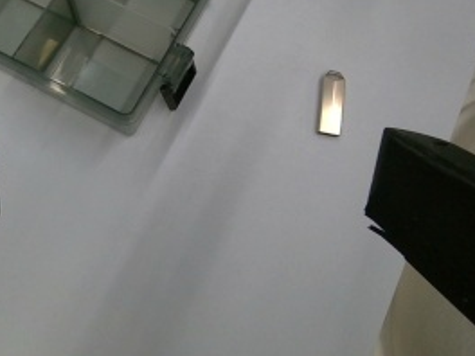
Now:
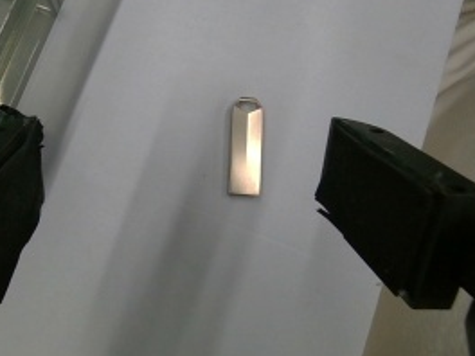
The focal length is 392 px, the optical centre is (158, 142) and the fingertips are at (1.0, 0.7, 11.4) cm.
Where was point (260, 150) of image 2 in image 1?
[341, 107]
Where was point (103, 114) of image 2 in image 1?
[234, 71]
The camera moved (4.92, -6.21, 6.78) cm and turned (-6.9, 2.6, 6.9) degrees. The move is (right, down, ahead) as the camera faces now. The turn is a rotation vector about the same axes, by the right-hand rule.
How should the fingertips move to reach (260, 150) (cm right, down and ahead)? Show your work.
In image 1: (341, 107)
Lens distortion: small
Without the rotation = (341, 107) rotated by (6.9, -2.6, -6.9) degrees = (315, 39)
Shift in y = 39 - 150 = -111 px
Pixels from centre = 39 - 142 = -103 px
Depth = (focal length · move down - pixels from centre · move ahead) / shift = (392 · (-6.21) - (-103) · 6.78) / (-111) = (-2434.32 - (-698.34)) / (-111) = -1735.98 / (-111) = 15.6 cm
Right of the camera = (x - centre x) · depth / focal length = (260 - 158) · 15.6 / 392 = 4.1 cm
Down from the camera = (y - centre y) · depth / focal length = (150 - 142) · 15.6 / 392 = 0.3 cm
Offset = (right, down, depth) - fingertips = (4.1, 0.3, 15.6) - (1.0, 0.7, 11.4) = (3.1, -0.4, 4.2) cm
Between the fingers? no
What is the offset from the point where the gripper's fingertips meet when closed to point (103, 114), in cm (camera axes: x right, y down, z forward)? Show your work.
In image 1: (234, 71)
Lens distortion: small
Without the rotation = (234, 71) rotated by (6.9, -2.6, -6.9) degrees = (206, 14)
Shift in x = 206 - 103 = 103 px
Pixels from centre = 206 - 158 = 48 px
Depth = (focal length · move right - pixels from centre · move ahead) / shift = (392 · 4.92 - 48 · 6.78) / 103 = (1928.64 - 325.44) / 103 = 1603.2 / 103 = 15.6 cm
Right of the camera = (x - centre x) · depth / focal length = (103 - 158) · 15.6 / 392 = -2.2 cm
Down from the camera = (y - centre y) · depth / focal length = (114 - 142) · 15.6 / 392 = -1.1 cm
Offset = (right, down, depth) - fingertips = (-2.2, -1.1, 15.6) - (1.0, 0.7, 11.4) = (-3.2, -1.8, 4.2) cm
Between the fingers? no
